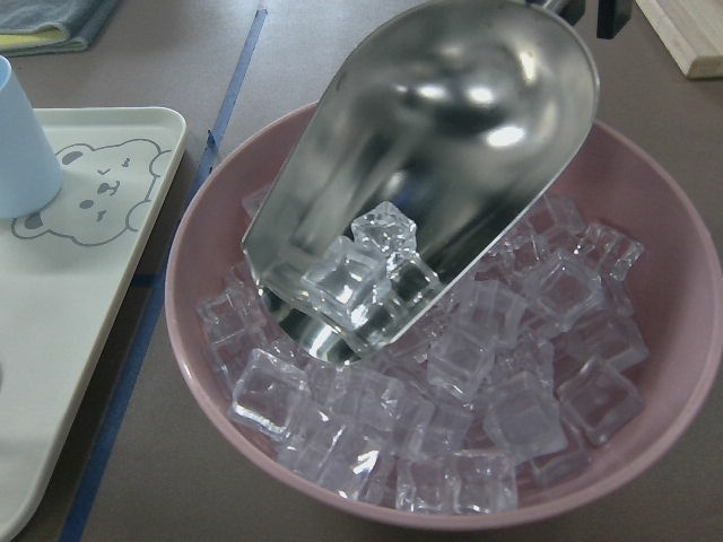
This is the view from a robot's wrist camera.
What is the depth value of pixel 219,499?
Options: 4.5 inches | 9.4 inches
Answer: 9.4 inches
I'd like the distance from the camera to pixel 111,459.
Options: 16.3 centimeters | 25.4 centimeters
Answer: 25.4 centimeters
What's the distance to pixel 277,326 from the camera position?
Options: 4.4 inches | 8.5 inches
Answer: 8.5 inches
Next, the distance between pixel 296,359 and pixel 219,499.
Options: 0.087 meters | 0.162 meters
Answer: 0.087 meters
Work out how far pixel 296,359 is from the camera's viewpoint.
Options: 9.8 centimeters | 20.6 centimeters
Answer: 20.6 centimeters
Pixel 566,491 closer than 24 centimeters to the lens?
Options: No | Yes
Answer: Yes
